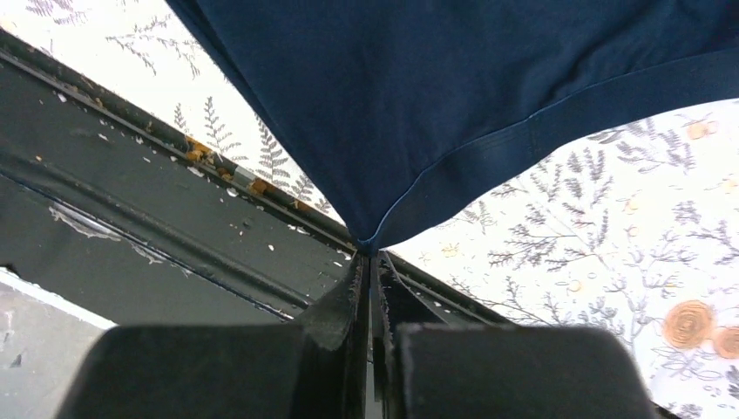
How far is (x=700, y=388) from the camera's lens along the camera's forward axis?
290 mm

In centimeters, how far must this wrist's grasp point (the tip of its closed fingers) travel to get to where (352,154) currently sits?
10.3

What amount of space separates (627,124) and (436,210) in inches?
5.45

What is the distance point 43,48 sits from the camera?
0.724 ft

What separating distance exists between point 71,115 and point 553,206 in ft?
1.03

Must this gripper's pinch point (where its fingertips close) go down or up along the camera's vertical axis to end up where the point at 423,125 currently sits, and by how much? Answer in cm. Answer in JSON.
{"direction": "up", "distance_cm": 7.4}

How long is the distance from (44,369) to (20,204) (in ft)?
0.38

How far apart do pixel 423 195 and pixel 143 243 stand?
0.608 ft

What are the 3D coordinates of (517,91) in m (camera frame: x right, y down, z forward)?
(0.090, -0.076, 0.234)

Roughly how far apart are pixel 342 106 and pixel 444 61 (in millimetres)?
67

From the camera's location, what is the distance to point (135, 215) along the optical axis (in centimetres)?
24.2

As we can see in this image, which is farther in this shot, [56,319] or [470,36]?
[56,319]

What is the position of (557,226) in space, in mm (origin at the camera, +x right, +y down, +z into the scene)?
(127, 9, 258)

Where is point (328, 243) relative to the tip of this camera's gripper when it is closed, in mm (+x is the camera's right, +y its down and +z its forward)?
(-29, 2, 103)

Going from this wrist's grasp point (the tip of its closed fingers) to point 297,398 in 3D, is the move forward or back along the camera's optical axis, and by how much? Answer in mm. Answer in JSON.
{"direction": "back", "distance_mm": 117}

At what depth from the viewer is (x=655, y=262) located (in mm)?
267

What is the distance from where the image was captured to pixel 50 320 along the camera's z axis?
250mm

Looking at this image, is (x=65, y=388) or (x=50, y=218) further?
(x=65, y=388)

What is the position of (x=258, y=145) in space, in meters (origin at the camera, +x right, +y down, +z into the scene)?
(-0.072, -0.043, 0.238)

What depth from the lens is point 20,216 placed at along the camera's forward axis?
0.772ft

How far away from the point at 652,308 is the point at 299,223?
0.864ft

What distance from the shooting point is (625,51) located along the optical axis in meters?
0.23

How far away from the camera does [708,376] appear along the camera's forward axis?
288mm

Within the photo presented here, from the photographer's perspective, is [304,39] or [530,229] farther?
[530,229]

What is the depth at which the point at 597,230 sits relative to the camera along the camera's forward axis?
0.853 feet
